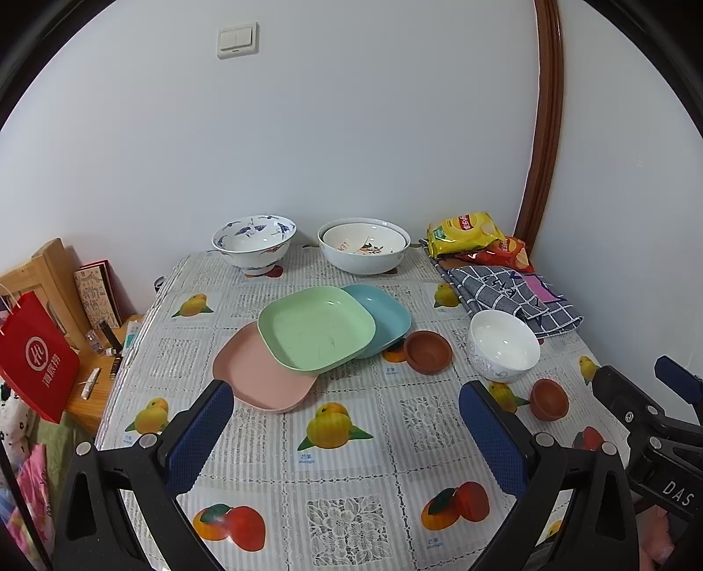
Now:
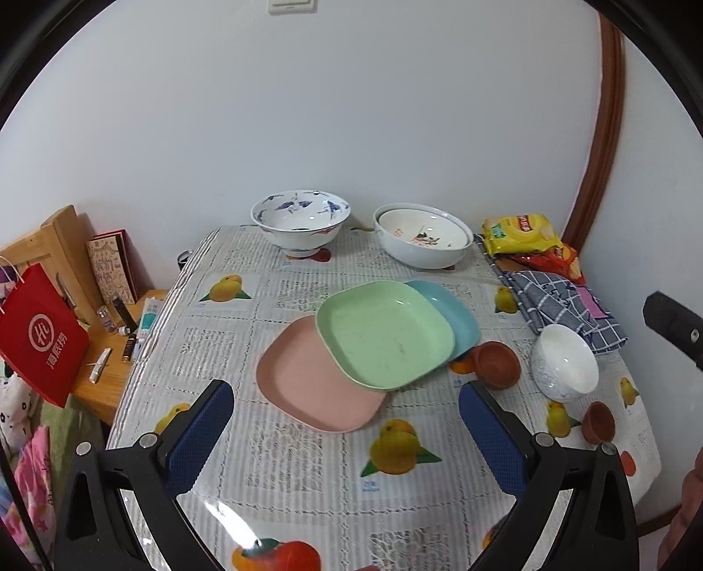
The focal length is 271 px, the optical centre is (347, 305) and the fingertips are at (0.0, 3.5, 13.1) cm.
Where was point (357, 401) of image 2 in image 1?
[293, 386]
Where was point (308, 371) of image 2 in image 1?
[256, 365]
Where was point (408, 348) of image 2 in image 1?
[338, 340]
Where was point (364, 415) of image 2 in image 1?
[299, 397]
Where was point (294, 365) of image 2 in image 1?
[246, 361]
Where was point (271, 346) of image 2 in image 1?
[225, 347]
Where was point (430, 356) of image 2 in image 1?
[356, 345]
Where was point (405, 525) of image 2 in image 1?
[339, 494]
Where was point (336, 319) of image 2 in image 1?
[277, 322]
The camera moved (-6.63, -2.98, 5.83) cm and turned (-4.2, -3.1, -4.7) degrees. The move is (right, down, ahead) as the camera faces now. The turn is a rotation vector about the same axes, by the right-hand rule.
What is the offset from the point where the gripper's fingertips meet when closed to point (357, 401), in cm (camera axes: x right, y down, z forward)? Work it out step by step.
Match in image 1: (293, 386)
Lens distortion: small
Corrected for the turn = (293, 386) rotated by (4.2, 3.1, 4.7) degrees = (303, 360)
Disparity in x = 303 - 357 = -54 px
Pixels from centre = 303 - 347 = -44 px
Depth = (focal length * move right - pixels from centre * move ahead) / disparity = (271 * (-6.63) - (-44) * 5.83) / (-54) = (-1796.73 - (-256.52)) / (-54) = -1540.21 / (-54) = 28.5 cm
Right of the camera ≈ 1.1 cm
Down from the camera ≈ 10.5 cm
Offset = (right, down, depth) - fingertips = (1.1, 10.5, 28.5) - (0.0, 3.5, 13.1) = (1.1, 7.0, 15.4) cm
Would the fingertips close on that exact spot? no
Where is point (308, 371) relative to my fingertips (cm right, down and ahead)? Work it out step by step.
Match in image 1: (256, 365)
Lens distortion: too large to triangulate
Estimated depth ≈ 31.0 cm
Right of the camera ≈ -4.6 cm
Down from the camera ≈ 7.7 cm
Offset = (right, down, depth) - fingertips = (-4.6, 7.7, 31.0) - (0.0, 3.5, 13.1) = (-4.6, 4.2, 17.9) cm
Would the fingertips close on that exact spot? no
